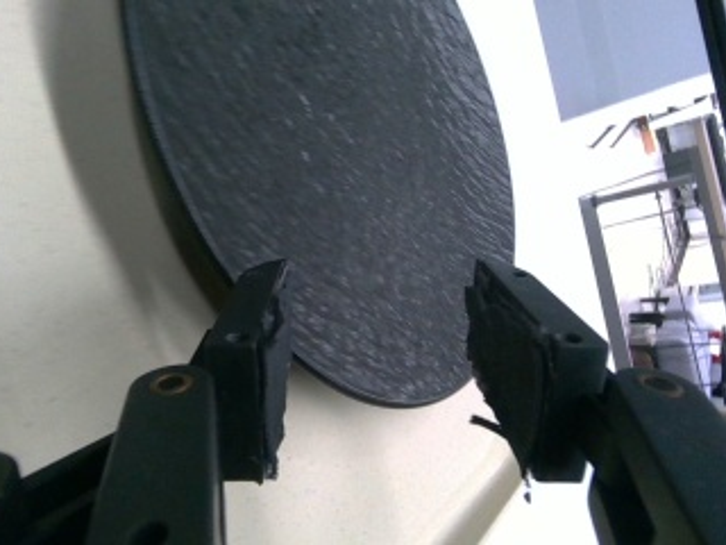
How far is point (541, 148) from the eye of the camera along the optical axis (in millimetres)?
408

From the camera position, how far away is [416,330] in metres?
0.182

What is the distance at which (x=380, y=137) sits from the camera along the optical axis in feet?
0.649

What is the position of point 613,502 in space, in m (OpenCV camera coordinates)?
(0.034, 0.031, 0.068)

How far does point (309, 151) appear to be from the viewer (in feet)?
0.531

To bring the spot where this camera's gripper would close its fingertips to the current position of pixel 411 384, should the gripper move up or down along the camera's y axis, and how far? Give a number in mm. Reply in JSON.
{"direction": "down", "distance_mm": 29}

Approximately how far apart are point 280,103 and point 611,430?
12.9 centimetres

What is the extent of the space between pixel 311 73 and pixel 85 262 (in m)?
0.101

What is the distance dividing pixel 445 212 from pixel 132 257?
0.467 feet

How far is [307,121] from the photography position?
6.46 inches

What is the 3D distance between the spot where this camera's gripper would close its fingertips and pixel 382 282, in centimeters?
6.4

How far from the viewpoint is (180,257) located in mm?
128

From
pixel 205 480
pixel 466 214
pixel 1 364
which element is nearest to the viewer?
pixel 205 480

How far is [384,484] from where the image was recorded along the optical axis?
0.179m

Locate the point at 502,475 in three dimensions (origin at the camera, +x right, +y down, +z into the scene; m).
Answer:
(0.070, 0.102, 0.250)

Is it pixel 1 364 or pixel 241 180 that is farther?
pixel 241 180

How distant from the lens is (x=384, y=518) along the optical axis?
175 millimetres

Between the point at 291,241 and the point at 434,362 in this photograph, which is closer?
the point at 291,241

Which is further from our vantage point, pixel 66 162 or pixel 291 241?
pixel 291 241

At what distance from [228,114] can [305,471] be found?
0.351 feet

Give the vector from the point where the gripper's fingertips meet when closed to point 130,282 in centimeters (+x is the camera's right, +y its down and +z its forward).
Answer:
(-6.0, -0.6, 0.4)

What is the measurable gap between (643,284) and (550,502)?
2.956 metres

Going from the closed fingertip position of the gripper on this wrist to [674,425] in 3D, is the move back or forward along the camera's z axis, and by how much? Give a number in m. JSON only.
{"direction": "back", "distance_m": 0.052}

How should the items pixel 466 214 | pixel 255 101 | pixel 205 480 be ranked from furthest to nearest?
pixel 466 214, pixel 255 101, pixel 205 480

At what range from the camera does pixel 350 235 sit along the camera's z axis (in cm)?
17.0

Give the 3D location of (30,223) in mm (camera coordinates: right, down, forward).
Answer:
(-71, -10, 101)
